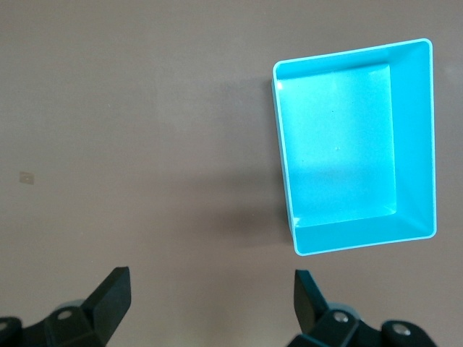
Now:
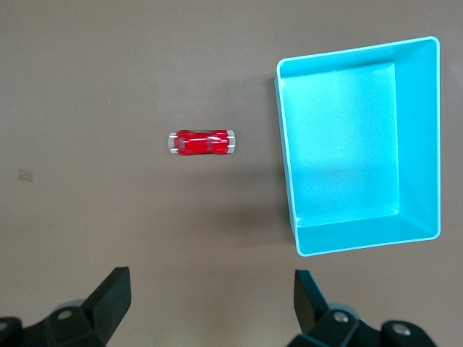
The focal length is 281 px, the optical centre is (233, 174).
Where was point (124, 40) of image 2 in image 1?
[124, 44]
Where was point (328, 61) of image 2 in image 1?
[324, 63]
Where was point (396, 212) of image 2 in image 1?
[393, 211]
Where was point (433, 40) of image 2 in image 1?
[426, 42]
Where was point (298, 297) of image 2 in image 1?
on the gripper
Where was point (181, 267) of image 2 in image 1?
[181, 267]
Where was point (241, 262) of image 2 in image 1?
[240, 262]
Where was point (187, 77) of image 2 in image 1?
[185, 80]
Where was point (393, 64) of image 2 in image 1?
[388, 66]
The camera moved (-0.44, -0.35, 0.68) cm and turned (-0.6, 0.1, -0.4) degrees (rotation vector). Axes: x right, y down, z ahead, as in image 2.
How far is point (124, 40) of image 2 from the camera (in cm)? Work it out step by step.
Same point in image 1: (124, 44)
Lens distortion: small
Without the rotation = (124, 44) rotated by (0.6, -0.1, 0.4) degrees = (124, 40)
Shift in x = 124 - 124 = 0 px, too small to triangulate
Depth by eye ~ 50.9 cm
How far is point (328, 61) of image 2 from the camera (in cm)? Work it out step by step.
Same point in image 1: (324, 63)
Lens distortion: small
Without the rotation = (324, 63) rotated by (0.6, -0.1, 0.4) degrees = (325, 60)
Shift in x = 325 - 328 = -3 px, too small to triangulate
Depth by eye ~ 44.8 cm
